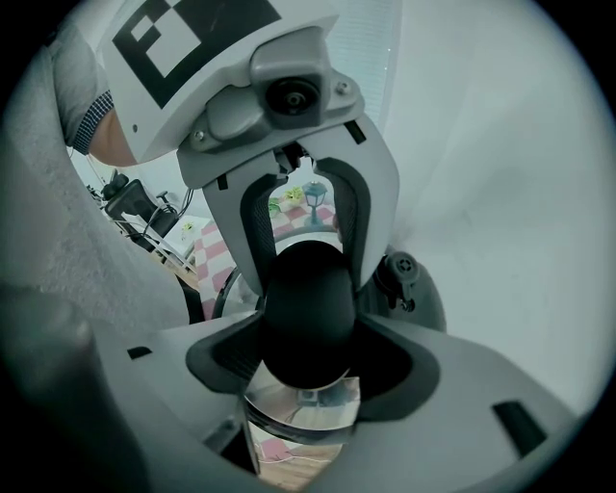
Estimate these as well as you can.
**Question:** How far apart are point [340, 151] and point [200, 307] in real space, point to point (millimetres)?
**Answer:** 500

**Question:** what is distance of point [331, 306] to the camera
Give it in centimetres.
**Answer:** 8.0

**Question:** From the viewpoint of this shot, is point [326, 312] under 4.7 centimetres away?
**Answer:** Nope

